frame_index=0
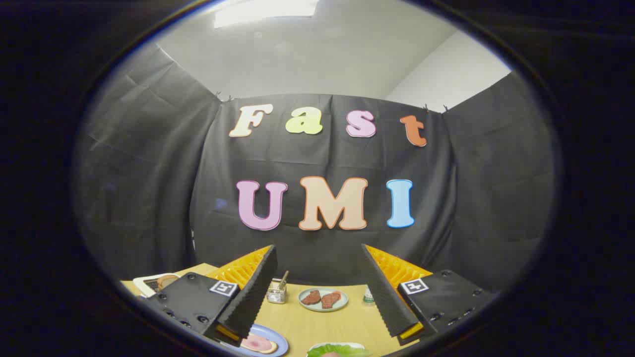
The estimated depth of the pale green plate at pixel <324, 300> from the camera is 19.4 in.
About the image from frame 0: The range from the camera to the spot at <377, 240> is 30.6 in.
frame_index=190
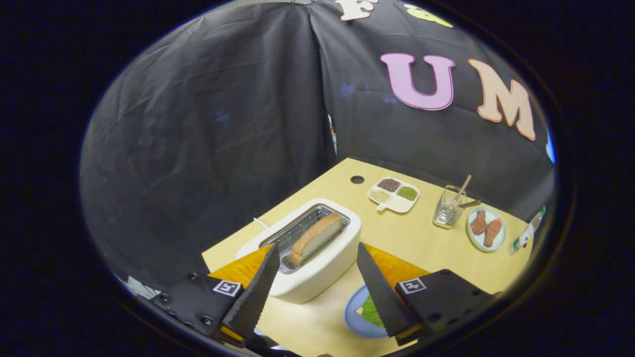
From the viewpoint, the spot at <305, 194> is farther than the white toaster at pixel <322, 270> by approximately 15.3 in.
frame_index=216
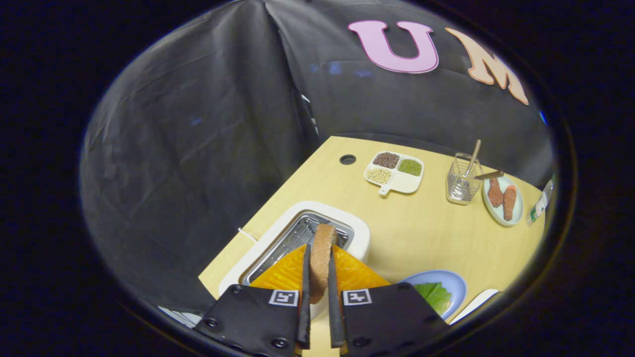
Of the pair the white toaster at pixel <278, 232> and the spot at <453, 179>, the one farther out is the spot at <453, 179>.
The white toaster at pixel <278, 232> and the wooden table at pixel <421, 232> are 11.6 in apart.
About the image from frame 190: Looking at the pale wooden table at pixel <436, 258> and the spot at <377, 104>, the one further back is the spot at <377, 104>.
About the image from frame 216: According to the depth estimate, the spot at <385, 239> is 12.0 in from the camera.
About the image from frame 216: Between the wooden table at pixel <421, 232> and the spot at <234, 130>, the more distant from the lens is the spot at <234, 130>.
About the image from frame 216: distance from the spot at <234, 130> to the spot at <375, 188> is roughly 20.7 in
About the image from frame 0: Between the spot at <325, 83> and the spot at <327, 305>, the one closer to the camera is the spot at <327, 305>.
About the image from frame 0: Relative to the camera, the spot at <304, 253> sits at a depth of 30.7 in.
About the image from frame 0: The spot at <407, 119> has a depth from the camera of 35.9 in.
